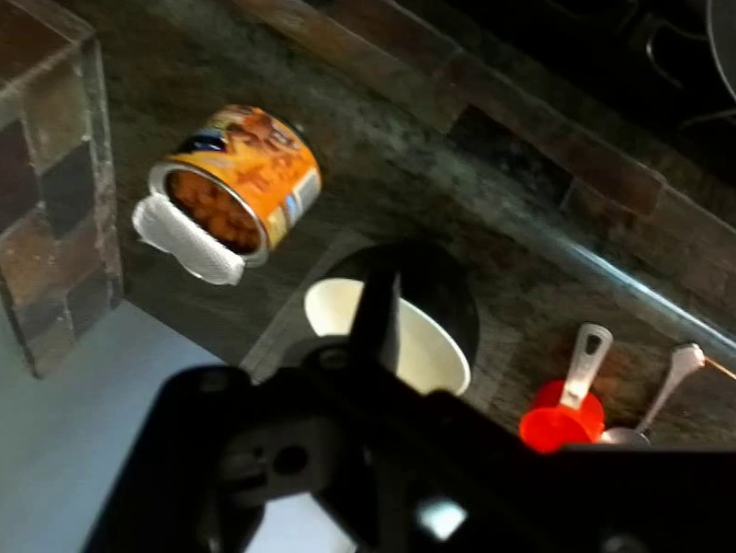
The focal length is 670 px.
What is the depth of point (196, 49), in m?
0.410
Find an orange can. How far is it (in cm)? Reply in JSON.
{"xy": [260, 167], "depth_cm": 39.5}
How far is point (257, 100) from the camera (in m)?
0.417
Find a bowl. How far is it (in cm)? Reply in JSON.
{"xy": [435, 355], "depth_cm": 42.7}
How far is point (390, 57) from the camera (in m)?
0.512
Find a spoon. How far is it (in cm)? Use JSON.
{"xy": [669, 385], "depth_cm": 43.2}
